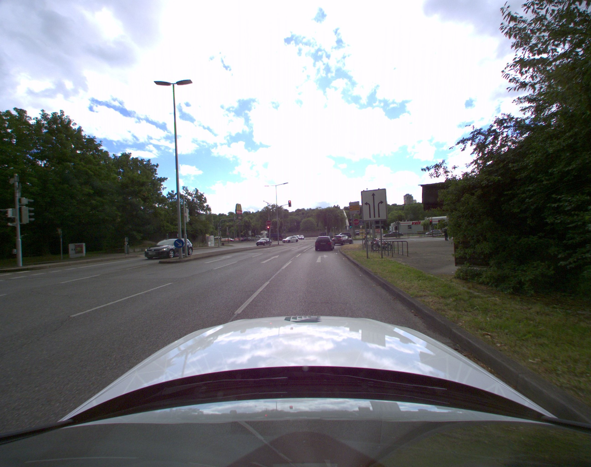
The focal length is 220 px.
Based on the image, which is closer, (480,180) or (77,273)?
(480,180)

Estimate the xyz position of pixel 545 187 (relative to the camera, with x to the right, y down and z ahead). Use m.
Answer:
(5.70, -1.02, 5.11)

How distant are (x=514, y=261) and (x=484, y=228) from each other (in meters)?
0.95

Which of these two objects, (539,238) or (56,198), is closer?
(539,238)

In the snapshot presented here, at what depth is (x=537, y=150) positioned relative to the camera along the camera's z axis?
4.45 metres

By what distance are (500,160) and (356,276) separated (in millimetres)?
4931

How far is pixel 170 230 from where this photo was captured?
99.5ft

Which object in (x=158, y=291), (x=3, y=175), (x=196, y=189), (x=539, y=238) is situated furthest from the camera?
(x=196, y=189)

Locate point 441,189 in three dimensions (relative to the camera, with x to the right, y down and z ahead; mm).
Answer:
(3972, -1178, 6170)

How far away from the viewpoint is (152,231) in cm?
2909

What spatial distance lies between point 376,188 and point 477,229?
6760 mm

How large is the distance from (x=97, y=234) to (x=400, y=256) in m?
43.2

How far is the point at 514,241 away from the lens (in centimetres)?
497

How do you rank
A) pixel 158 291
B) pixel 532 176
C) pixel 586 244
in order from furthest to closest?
1. pixel 158 291
2. pixel 532 176
3. pixel 586 244

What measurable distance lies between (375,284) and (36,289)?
1052 centimetres

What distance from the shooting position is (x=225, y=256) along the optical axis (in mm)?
16719

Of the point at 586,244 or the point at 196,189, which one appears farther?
the point at 196,189

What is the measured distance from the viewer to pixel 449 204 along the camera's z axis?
567cm

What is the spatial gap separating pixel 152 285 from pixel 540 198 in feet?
33.5

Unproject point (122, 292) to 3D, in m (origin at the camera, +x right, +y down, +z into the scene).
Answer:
(-4.93, 1.67, 6.15)

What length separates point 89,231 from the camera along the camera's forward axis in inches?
1141

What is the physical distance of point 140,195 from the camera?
90.8 feet

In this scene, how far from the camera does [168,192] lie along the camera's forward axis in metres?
56.1
